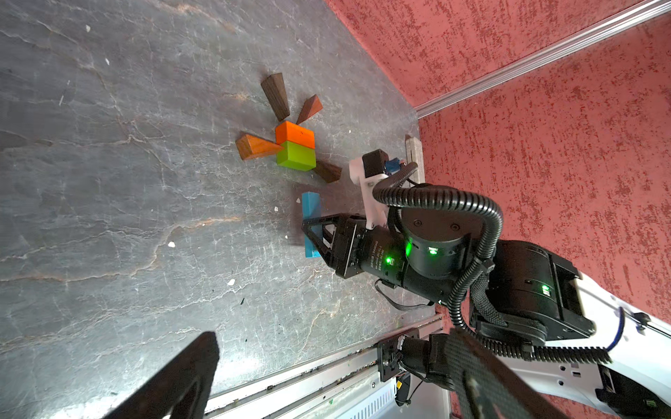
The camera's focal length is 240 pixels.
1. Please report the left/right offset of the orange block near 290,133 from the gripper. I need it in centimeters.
Left 6.7 centimeters.
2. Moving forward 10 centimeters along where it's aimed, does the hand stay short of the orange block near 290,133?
Yes.
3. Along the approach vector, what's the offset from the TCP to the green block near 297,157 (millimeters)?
About 304 millimeters.
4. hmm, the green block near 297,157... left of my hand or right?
Left.
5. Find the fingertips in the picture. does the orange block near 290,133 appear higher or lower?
Higher.
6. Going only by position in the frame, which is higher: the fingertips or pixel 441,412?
The fingertips.
